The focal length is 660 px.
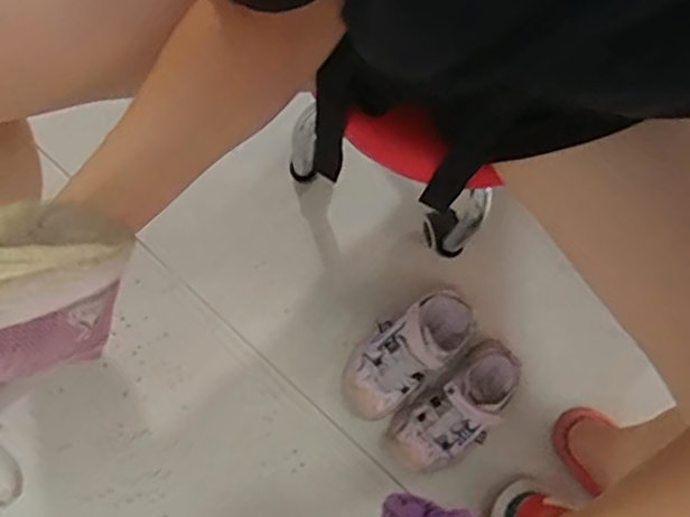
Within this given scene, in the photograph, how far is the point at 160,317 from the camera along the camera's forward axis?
866 mm

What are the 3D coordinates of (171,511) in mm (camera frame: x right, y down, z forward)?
(-216, 317, 819)

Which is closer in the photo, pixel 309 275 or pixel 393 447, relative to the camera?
pixel 393 447

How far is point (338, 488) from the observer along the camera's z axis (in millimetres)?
833

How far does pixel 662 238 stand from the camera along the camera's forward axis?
46.3 cm

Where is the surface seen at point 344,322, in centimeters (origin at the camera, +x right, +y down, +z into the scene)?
(-0.1, 8.7, 88.4)

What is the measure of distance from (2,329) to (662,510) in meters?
0.36

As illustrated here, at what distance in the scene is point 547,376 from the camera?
2.737ft

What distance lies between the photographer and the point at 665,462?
36.5cm

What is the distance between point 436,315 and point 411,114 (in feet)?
1.16

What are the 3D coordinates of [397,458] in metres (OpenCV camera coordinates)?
(0.065, 0.249, 0.818)

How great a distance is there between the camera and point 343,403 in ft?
2.81

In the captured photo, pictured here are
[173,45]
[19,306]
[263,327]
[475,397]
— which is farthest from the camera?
[263,327]

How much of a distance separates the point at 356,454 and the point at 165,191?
0.50 meters

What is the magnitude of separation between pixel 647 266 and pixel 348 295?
18.70 inches

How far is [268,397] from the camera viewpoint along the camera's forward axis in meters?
0.86

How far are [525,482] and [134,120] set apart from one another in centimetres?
64.0

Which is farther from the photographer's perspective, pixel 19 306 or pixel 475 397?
pixel 475 397

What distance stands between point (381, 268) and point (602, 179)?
44.3 cm

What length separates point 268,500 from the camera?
830 mm

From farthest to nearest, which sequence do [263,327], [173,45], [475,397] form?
[263,327]
[475,397]
[173,45]

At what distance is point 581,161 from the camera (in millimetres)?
483
